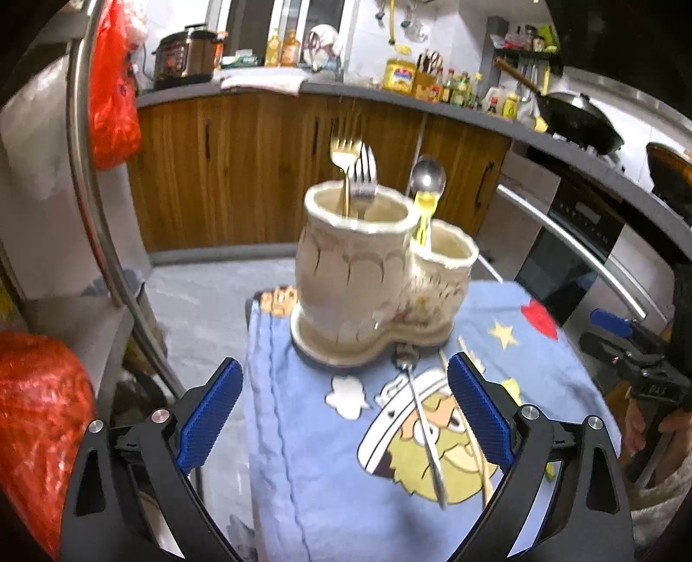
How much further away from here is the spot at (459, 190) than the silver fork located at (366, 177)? 57.9 centimetres.
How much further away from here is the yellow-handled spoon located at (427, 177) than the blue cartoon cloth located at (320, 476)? 8.3 centimetres.
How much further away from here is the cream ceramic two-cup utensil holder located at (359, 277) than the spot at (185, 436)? 12.0 centimetres.
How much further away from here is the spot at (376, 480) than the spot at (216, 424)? 9.0 centimetres.
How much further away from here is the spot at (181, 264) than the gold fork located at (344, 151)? 87.6 centimetres.
